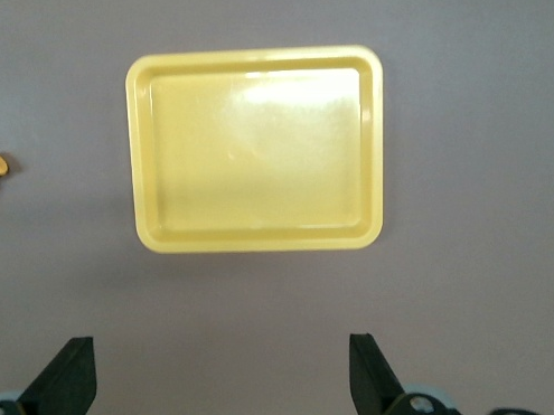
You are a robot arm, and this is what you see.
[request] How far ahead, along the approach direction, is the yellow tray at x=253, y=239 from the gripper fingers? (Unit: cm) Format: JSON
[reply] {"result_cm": 41.8}
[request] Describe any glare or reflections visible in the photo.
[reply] A soft, bright reflection shows near the upper right of the tray's shiny inside surface.
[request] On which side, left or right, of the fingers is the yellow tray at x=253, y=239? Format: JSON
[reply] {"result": "right"}
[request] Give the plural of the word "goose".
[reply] Geese
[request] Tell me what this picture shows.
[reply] An empty yellow rectangular tray lies on a plain grey surface, with dark gripper fingers at the bottom and a small part of a yellowish-orange object at the left edge.
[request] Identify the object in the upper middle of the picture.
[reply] It is a shallow yellow tray with rounded corners.
